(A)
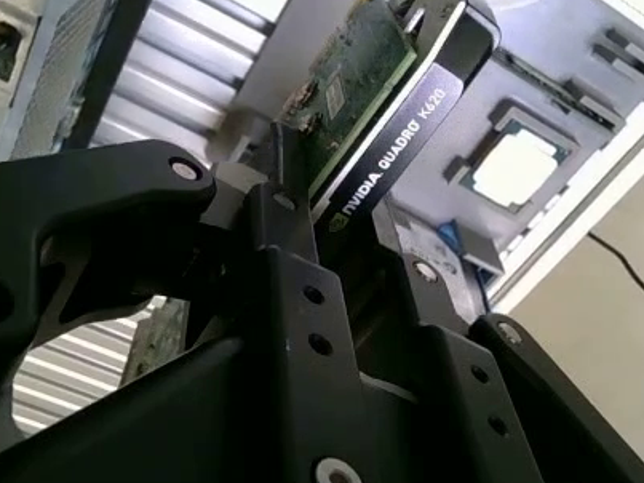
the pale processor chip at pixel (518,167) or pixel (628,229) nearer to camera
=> The pale processor chip at pixel (518,167).
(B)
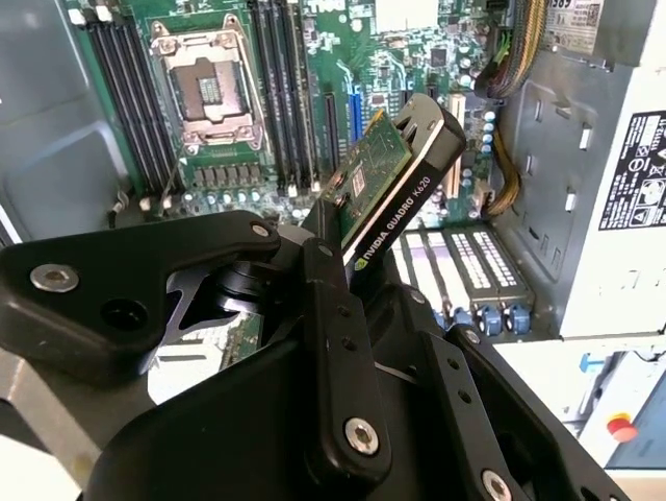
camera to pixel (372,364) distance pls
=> 8.0 centimetres.
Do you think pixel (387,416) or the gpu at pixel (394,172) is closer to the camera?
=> Pixel (387,416).
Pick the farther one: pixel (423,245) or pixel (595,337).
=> Pixel (423,245).
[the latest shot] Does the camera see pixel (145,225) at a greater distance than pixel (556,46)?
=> No.
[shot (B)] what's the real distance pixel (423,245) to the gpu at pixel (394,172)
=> 25.5 centimetres.
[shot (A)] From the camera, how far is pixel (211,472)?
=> 6.7 centimetres.
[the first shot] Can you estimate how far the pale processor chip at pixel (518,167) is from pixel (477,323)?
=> 30.3 centimetres.
